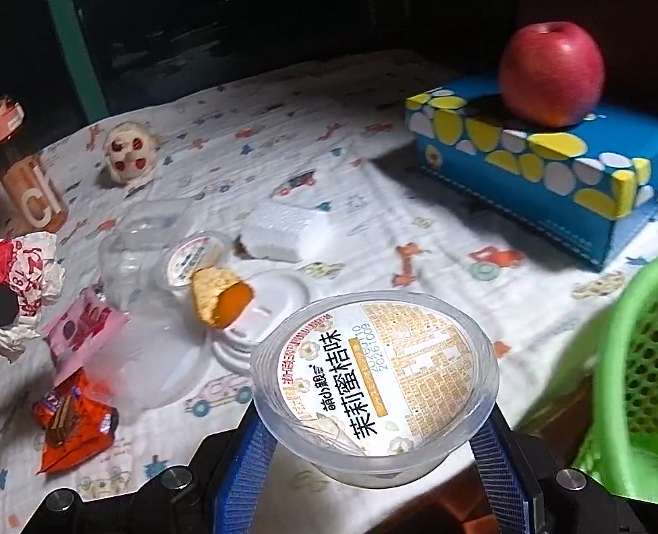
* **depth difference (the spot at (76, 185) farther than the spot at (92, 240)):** 0.159 metres
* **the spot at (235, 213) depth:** 0.431 metres
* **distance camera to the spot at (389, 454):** 0.098 metres
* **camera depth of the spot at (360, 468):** 0.095 metres
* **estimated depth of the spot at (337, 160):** 0.473 metres
